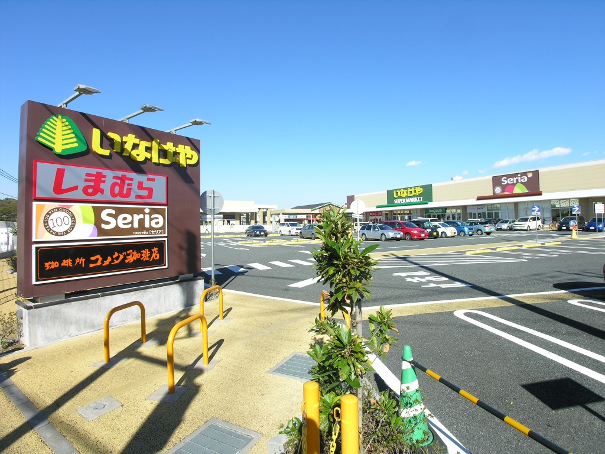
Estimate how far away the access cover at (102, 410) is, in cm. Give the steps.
Endpoints: (81, 416), (117, 400)
Physical size ≈ 34.1 cm
Apparent size = √((117 − 81)² + (416 − 400)²) = 39 px
Focal length ≈ 420 px
Depth = focal length × physical size ÷ apparent size = 420 × 34.1 ÷ 39 = 367.2 cm
